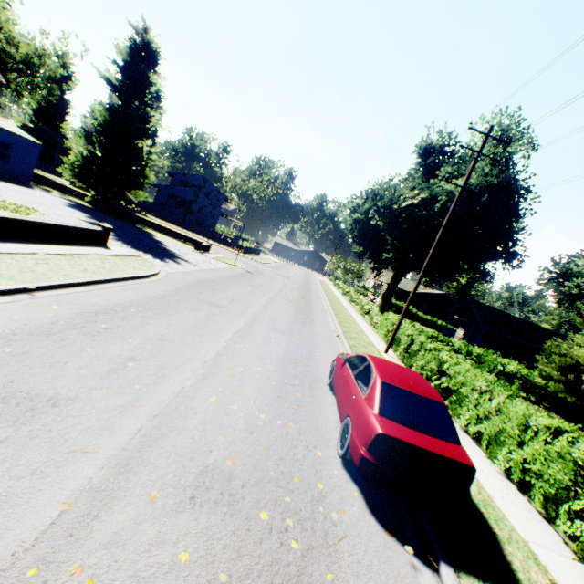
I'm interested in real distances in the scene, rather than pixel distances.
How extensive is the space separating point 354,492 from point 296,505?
1197mm

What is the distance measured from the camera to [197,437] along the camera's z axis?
4395 mm

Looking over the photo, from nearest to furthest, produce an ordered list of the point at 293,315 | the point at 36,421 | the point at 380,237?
the point at 36,421
the point at 293,315
the point at 380,237

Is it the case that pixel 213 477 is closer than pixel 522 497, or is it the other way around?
pixel 213 477

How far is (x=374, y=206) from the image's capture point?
33.9 metres

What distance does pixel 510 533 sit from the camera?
499 centimetres

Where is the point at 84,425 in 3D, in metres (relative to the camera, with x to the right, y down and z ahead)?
(-2.71, 1.74, 3.81)

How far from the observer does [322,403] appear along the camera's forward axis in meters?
7.11

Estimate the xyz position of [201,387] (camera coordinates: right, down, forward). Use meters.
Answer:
(-1.78, 1.86, 5.71)

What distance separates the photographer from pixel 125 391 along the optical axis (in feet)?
15.5

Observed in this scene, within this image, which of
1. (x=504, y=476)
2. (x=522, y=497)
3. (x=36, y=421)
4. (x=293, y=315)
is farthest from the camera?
(x=293, y=315)

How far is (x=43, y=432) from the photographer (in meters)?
3.48

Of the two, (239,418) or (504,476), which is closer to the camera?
(239,418)

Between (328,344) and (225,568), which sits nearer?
(225,568)

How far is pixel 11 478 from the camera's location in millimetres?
2883

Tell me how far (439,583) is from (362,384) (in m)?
2.85

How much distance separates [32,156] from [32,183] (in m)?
2.63

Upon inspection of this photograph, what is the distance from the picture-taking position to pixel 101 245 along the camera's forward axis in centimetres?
1323

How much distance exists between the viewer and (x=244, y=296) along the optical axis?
15367mm

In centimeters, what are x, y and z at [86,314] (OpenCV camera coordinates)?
(-474, 52, 673)

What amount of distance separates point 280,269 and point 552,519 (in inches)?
1559

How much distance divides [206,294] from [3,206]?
10125 millimetres

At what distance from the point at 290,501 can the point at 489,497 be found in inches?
179
